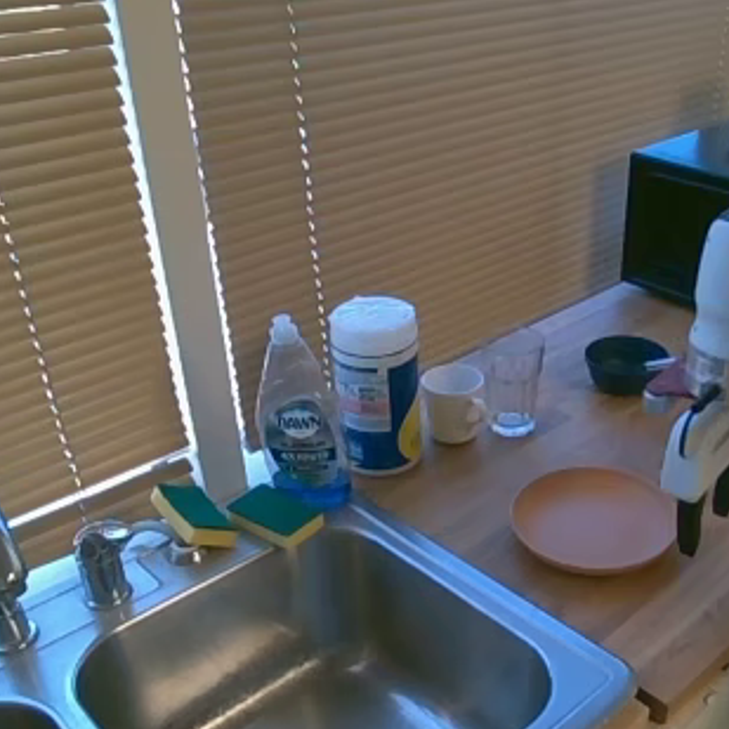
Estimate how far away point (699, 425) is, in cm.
85.0
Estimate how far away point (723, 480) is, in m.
1.006
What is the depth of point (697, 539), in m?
0.946
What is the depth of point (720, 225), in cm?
82.5
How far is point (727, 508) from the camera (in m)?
1.016
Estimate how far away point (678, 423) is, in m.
0.858
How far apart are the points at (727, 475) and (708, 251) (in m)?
0.275
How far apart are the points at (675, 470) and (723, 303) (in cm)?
15.7
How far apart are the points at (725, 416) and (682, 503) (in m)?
0.105
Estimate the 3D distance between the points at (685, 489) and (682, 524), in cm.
9.0
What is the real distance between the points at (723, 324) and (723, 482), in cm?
23.0
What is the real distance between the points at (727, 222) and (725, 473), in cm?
29.8
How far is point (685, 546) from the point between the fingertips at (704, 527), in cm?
4.8
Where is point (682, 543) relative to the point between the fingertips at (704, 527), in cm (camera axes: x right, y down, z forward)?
-3.1, 1.2, -3.5
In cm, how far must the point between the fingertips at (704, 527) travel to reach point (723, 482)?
5.3
